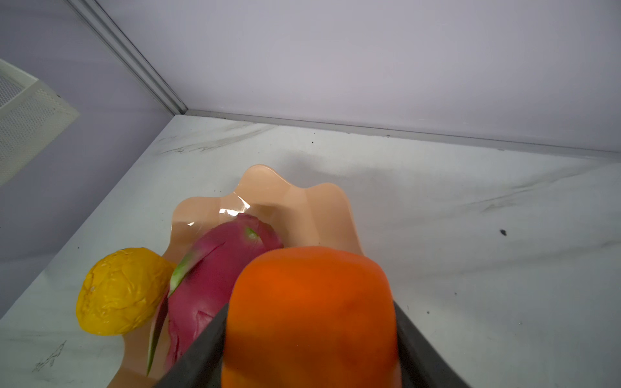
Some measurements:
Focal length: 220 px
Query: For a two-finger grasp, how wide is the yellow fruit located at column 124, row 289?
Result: 63 millimetres
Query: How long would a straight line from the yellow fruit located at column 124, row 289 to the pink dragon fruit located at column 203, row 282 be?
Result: 63 millimetres
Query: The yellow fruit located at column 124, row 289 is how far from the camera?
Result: 165 millimetres
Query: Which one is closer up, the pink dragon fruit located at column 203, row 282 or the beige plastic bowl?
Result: the pink dragon fruit
